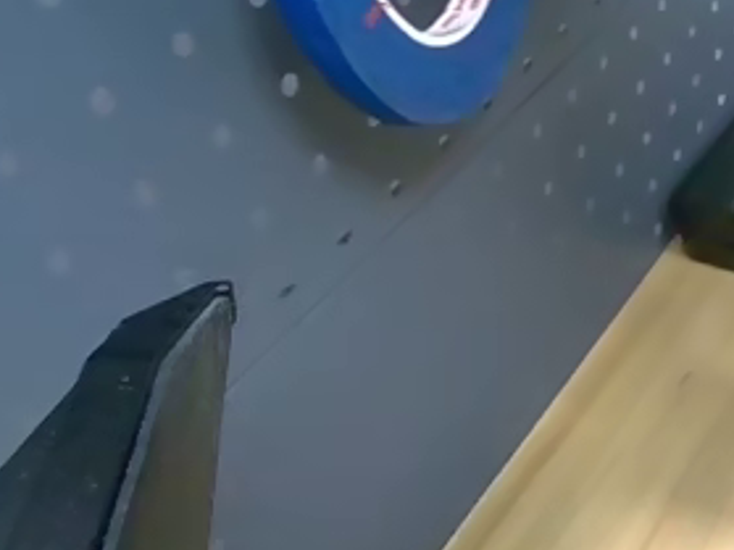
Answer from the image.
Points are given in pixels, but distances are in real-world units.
- What's the straight distance from the spot at <127, 51> over to the spot at <630, 385>? Use a full sentence.
- The actual distance between the spot at <127, 51> and the spot at <630, 385> is close to 27.7 cm.
- Depth estimate for the spot at <127, 51>, please. Use a full sentence.
- The spot at <127, 51> is at a depth of 24.0 cm.
- Tell me if the spot at <630, 385> is nearer to the camera than 20 cm. (yes/no)
- No.
- From the camera's point of view, which is nearer: the spot at <359, 501> or the spot at <77, 172>? Use a full sentence.
- For the spot at <359, 501> versus the spot at <77, 172>, closer to the camera is the spot at <77, 172>.
